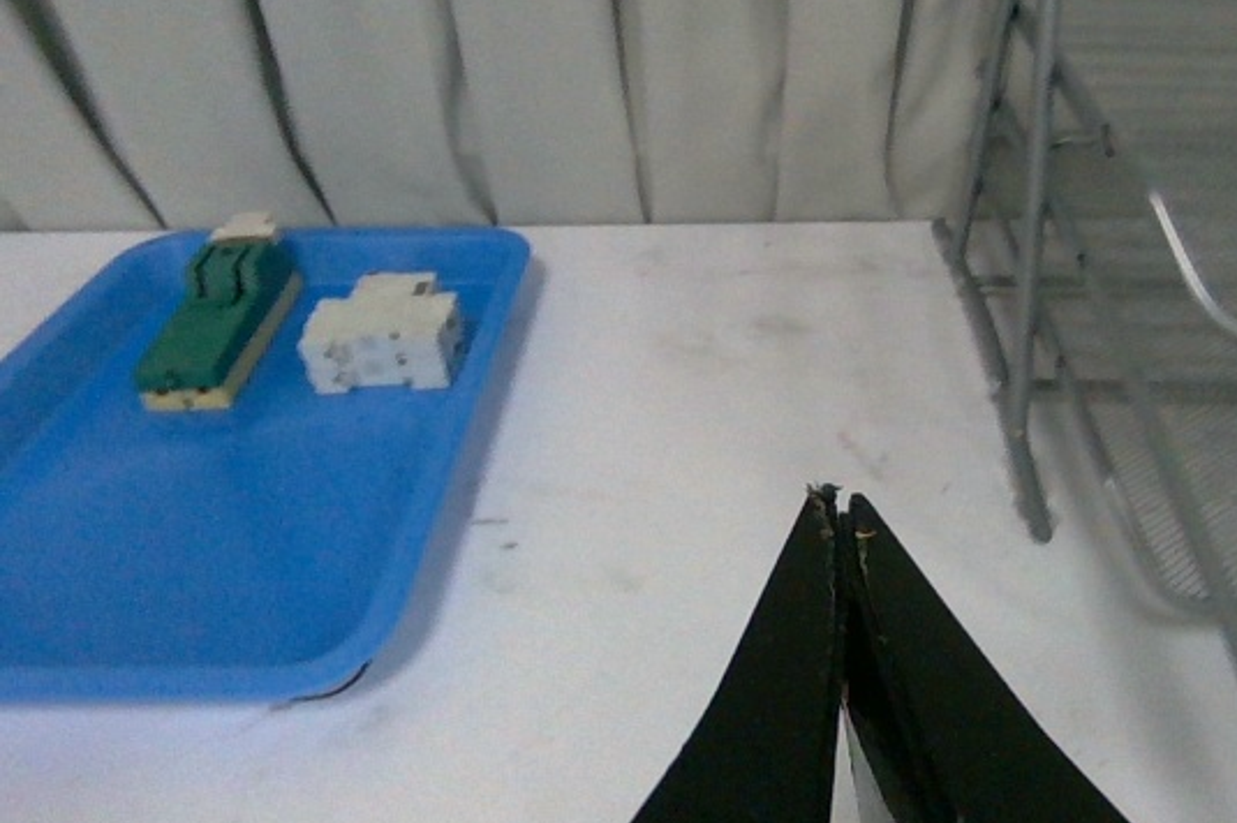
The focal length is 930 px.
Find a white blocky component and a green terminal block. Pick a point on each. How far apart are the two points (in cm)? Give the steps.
White blocky component: at (384, 336), depth ≈ 49.3 cm
Green terminal block: at (211, 322), depth ≈ 51.5 cm
Offset in the image plane ≈ 10.7 cm
Depth offset = 51.5 − 49.3 = 2.2 cm
Straight-line distance = √(offset in the image plane² + depth offset²) = √(10.7² + 2.2²) = 10.9 cm
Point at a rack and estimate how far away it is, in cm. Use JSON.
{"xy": [1039, 306], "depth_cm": 43.9}
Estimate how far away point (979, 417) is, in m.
0.49
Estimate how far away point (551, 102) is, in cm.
58.5
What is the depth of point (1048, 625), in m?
0.38
